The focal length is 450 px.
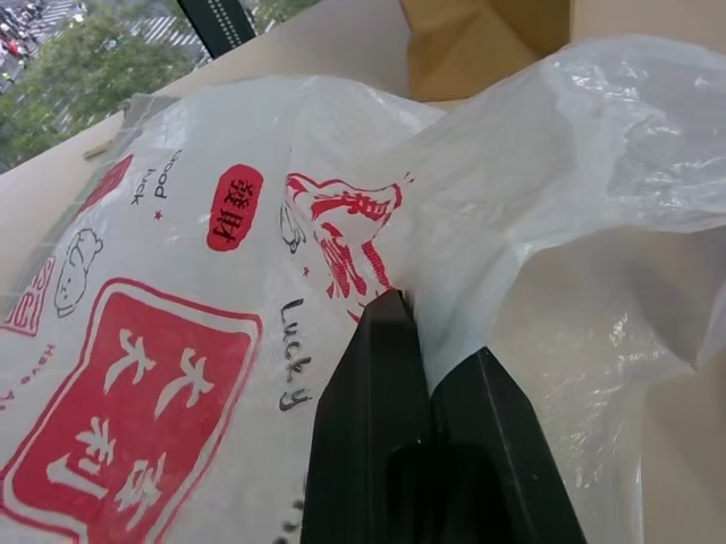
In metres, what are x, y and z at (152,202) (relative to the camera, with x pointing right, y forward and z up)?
(-0.076, 0.161, 0.026)

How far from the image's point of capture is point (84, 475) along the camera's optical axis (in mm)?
141

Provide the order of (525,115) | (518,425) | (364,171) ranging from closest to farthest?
1. (518,425)
2. (525,115)
3. (364,171)

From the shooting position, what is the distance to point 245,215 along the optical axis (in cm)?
14.8

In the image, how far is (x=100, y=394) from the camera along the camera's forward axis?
0.482ft

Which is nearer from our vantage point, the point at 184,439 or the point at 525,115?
the point at 525,115

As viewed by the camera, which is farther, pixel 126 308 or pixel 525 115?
pixel 126 308

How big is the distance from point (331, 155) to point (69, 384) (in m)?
0.118

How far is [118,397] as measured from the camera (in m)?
0.146

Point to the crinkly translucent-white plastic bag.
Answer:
(171, 262)

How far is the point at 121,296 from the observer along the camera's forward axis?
152 mm

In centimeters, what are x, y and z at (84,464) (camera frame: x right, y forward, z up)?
(-9.0, 14.3, -6.1)

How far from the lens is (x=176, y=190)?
0.523 ft

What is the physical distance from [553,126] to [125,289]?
0.459ft

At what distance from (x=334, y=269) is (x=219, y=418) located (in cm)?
5.8

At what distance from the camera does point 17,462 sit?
5.73 inches

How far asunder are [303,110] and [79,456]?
5.39 inches

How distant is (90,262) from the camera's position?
0.528 feet
